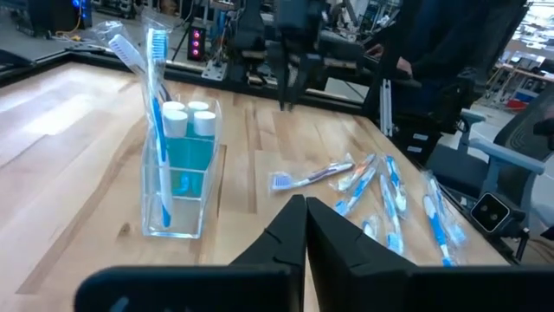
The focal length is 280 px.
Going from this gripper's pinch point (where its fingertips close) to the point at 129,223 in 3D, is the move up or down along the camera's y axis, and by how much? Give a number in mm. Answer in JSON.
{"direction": "down", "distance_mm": 38}

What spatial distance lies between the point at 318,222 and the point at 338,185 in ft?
1.078

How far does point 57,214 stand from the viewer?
240mm

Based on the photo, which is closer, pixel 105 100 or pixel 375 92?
pixel 105 100

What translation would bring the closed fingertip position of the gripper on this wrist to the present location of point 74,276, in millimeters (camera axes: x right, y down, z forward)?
(-156, 64, 87)

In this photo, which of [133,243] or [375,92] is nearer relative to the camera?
[133,243]

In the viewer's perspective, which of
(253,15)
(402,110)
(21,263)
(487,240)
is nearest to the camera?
(21,263)

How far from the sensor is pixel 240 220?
0.291 metres

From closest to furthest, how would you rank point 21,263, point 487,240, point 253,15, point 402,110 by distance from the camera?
point 21,263
point 487,240
point 253,15
point 402,110

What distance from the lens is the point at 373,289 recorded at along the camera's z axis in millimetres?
48

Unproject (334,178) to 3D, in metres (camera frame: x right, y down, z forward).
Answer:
(0.082, 0.029, 0.418)

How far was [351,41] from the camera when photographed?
1.262 ft

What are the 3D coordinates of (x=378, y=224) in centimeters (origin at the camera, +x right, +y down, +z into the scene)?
(12.1, 7.9, 34.2)

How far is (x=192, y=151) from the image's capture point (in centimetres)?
25.0

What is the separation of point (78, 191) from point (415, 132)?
82.8 cm

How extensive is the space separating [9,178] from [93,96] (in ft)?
0.828

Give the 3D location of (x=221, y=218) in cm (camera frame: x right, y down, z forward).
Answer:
(-6.0, 6.1, 28.6)

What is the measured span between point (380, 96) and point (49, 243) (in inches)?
27.19

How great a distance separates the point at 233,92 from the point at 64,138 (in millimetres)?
405

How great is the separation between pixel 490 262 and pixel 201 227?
327 mm

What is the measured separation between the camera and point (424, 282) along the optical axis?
0.036 m

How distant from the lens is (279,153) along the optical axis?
0.451 meters

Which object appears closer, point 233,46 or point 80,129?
point 80,129

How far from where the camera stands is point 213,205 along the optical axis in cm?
30.2

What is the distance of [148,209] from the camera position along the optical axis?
0.252 m

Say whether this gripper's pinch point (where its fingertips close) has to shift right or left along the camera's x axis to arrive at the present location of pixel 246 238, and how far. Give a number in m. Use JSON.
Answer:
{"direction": "left", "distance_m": 0.042}

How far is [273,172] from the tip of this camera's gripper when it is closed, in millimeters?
285
